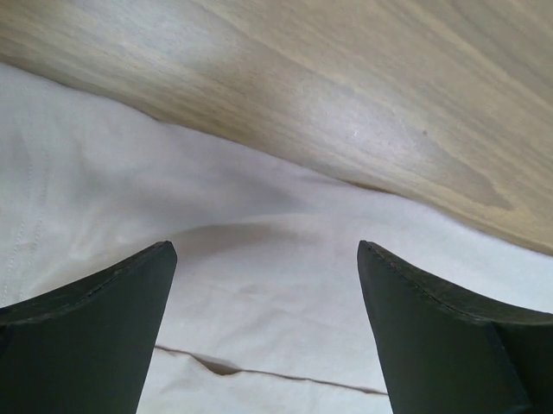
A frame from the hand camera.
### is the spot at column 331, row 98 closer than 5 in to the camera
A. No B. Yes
A.

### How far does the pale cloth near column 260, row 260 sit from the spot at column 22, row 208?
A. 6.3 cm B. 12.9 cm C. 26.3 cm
B.

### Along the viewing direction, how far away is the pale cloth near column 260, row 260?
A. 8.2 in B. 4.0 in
A.

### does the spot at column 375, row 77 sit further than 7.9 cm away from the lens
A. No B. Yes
B.

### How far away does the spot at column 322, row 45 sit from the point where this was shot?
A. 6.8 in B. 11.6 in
A.

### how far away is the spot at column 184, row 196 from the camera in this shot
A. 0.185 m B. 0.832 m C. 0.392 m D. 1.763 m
A.

